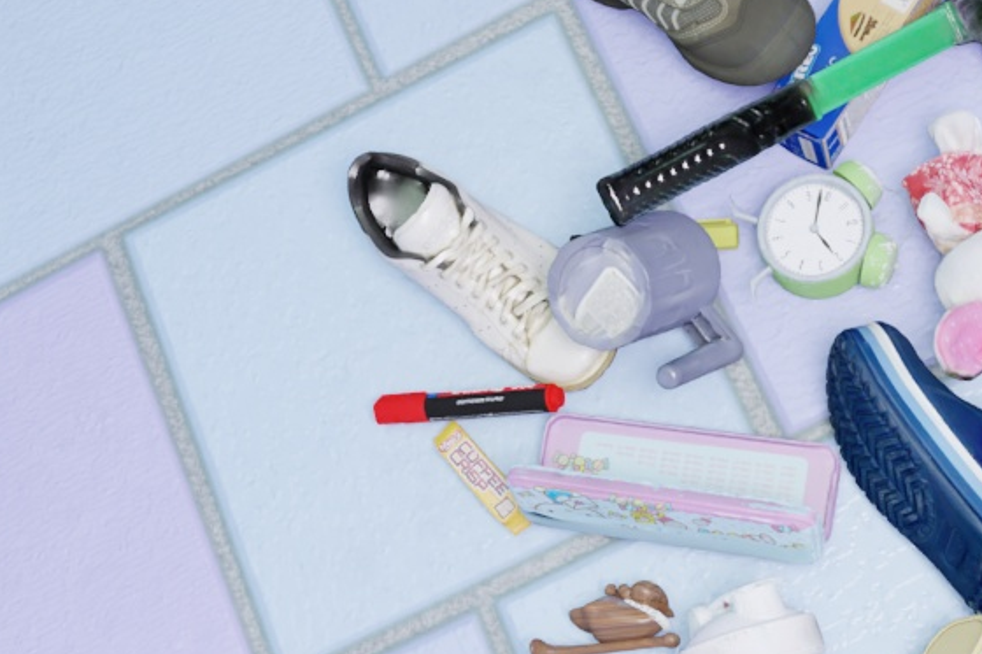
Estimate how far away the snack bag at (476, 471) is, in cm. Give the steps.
Edge pixels: (442, 429), (526, 528)
Actual size across the view: about 9.2 cm
Apparent size = sqrt((526 - 442)^2 + (528 - 429)^2) = 130 px
Focal length: about 1610 px
Depth = focal length * actual size / apparent size = 1610 * 9.2 / 130 = 113.9 cm
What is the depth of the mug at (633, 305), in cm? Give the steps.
Edge pixels: (552, 314), (719, 254)
Actual size across the view: about 12.0 cm
Apparent size = sqrt((719 - 552)^2 + (314 - 254)^2) = 177 px
Depth = focal length * actual size / apparent size = 1610 * 12.0 / 177 = 109.2 cm
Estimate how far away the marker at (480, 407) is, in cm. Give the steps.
Edge pixels: (372, 410), (565, 399)
Actual size across the view: about 13.7 cm
Apparent size = sqrt((565 - 372)^2 + (410 - 399)^2) = 193 px
Depth = focal length * actual size / apparent size = 1610 * 13.7 / 193 = 114.3 cm
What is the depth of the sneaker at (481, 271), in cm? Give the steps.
Edge pixels: (358, 155), (604, 372)
Actual size across the view: about 23.2 cm
Apparent size = sqrt((604 - 358)^2 + (372 - 155)^2) = 328 px
Depth = focal length * actual size / apparent size = 1610 * 23.2 / 328 = 113.9 cm
